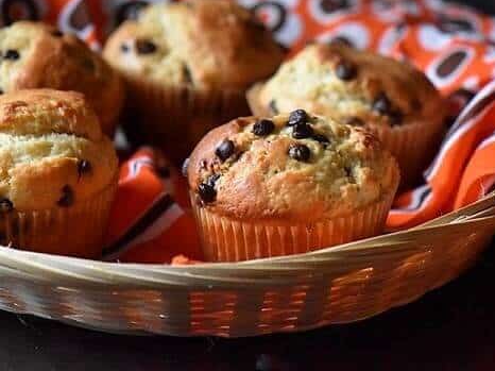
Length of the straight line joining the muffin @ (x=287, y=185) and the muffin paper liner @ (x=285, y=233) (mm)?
17
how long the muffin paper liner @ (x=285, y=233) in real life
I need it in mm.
63
